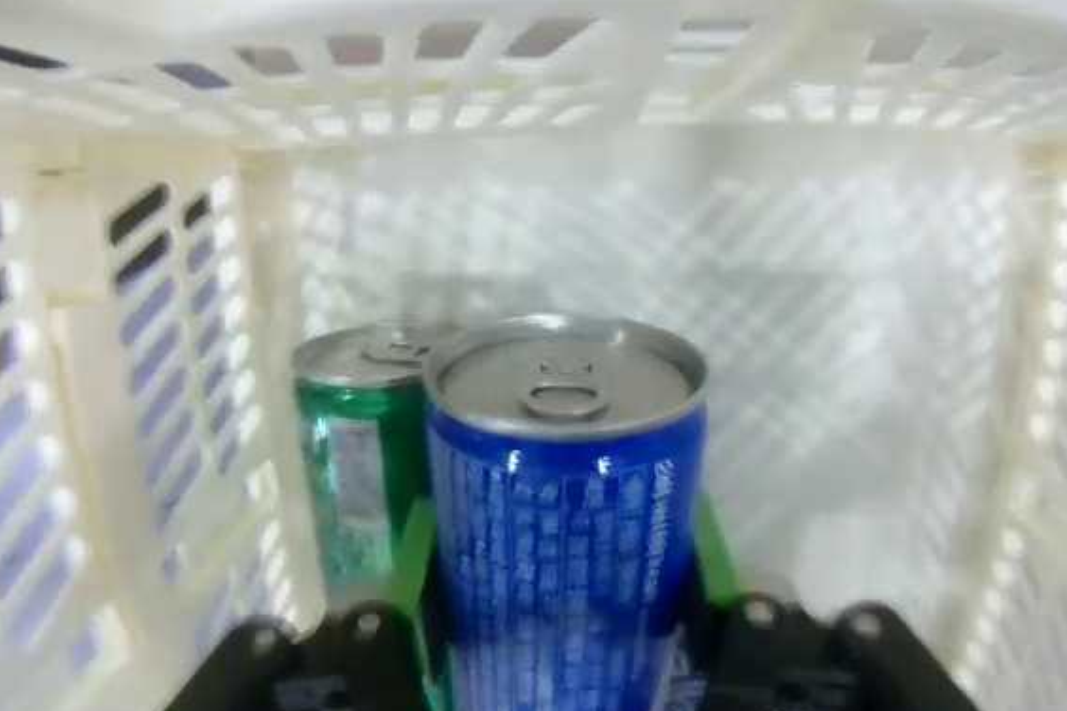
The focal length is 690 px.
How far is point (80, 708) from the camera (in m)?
0.104
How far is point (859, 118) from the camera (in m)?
0.151
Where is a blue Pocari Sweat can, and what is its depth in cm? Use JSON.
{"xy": [562, 416], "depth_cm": 10.7}
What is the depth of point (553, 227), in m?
0.183
